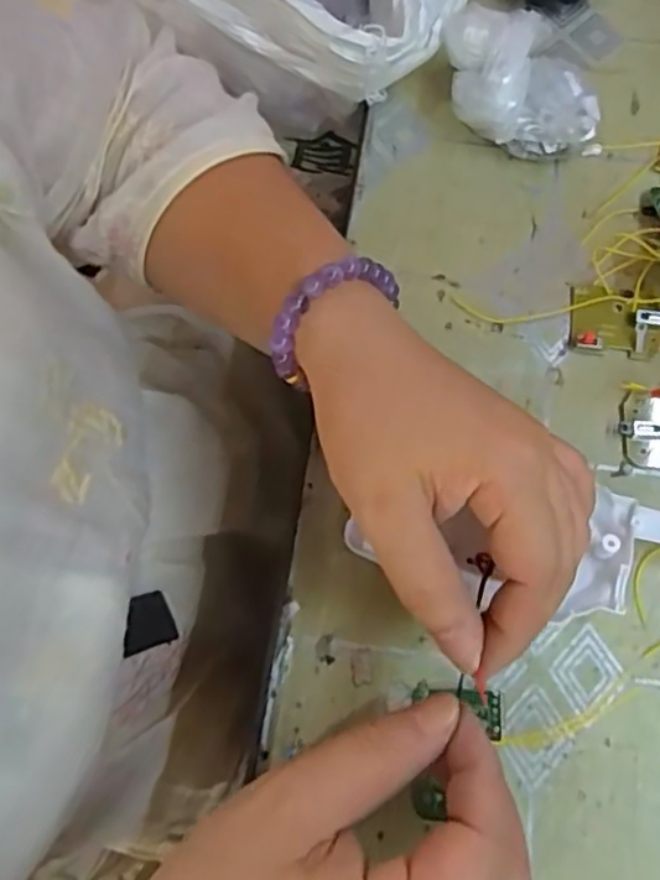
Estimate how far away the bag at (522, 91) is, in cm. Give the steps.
Edge pixels: (450, 99), (597, 100)
True span ≈ 7.4 cm
Span in pixels = √((597 - 450)² + (100 - 99)²) = 147 px
Focal length ≈ 730 px
Depth = focal length · true span / span in pixels = 730 · 7.4 / 147 = 36.7 cm
